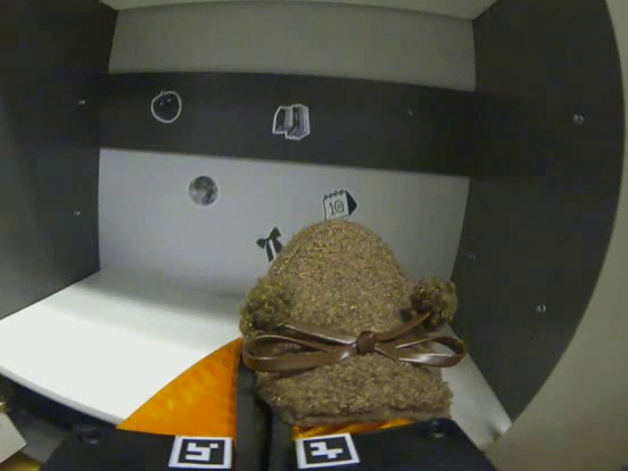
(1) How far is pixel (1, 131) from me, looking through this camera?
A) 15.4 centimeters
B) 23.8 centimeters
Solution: B) 23.8 centimeters
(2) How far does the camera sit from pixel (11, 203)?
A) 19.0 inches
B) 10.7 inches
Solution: B) 10.7 inches
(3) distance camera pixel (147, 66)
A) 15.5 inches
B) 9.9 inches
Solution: A) 15.5 inches
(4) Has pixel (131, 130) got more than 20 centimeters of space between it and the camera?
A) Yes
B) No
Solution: A) Yes
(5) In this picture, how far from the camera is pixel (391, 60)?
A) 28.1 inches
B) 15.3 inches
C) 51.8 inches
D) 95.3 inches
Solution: B) 15.3 inches
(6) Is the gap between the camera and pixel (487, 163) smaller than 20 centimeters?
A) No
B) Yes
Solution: A) No
